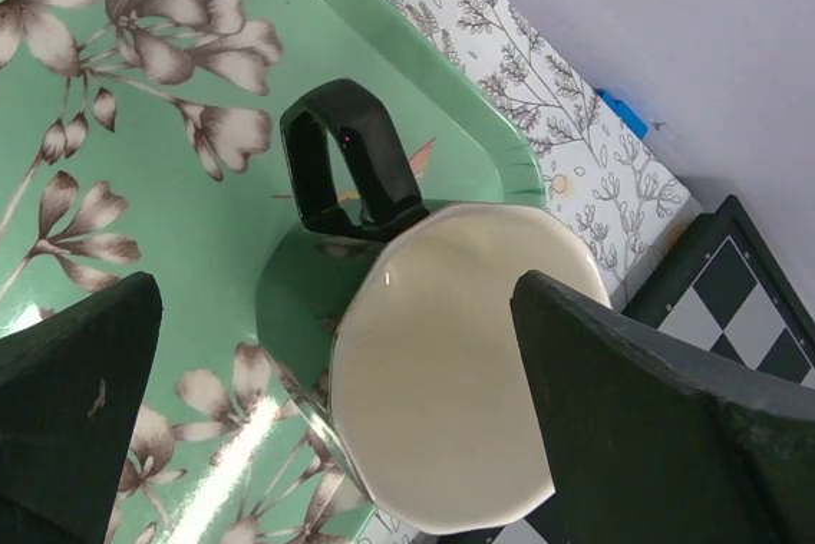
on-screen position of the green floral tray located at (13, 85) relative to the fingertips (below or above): above
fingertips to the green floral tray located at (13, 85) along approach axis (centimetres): 9
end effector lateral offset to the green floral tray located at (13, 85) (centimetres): 11 to the left
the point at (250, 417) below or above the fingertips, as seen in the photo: below
